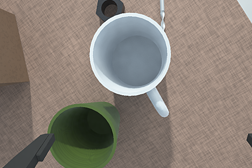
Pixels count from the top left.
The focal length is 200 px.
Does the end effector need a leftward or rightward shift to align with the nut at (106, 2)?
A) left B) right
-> A) left
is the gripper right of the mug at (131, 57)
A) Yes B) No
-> A) Yes
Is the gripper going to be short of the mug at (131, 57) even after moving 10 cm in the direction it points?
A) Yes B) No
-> A) Yes
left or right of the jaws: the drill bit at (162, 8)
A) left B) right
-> B) right
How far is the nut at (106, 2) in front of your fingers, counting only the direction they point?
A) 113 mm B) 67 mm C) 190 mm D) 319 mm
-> C) 190 mm
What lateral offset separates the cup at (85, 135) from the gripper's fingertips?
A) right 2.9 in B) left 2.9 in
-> B) left 2.9 in
